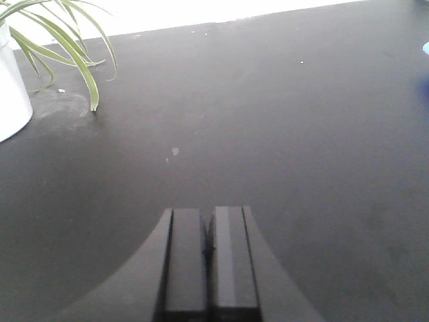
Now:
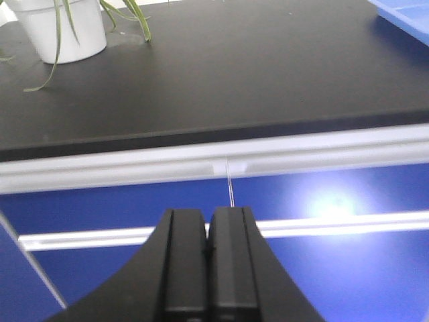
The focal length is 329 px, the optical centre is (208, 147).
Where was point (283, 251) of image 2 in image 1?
out of view
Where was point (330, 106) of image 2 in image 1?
out of view
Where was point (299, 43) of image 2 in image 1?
[330, 130]
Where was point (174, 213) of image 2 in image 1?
on the gripper
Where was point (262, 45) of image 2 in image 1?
[270, 131]
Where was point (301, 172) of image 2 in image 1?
out of view
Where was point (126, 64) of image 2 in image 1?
[50, 167]
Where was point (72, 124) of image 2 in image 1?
out of view
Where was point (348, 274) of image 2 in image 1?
out of view
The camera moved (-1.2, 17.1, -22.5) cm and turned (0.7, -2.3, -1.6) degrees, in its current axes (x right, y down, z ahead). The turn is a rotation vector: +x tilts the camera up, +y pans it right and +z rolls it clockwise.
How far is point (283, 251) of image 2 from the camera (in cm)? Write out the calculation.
Match in image 1: out of view, so can't triangulate
Estimated depth ≈ 57.4 cm
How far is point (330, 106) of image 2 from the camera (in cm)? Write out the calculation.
Match in image 1: out of view, so can't triangulate
Estimated depth ≈ 40.9 cm
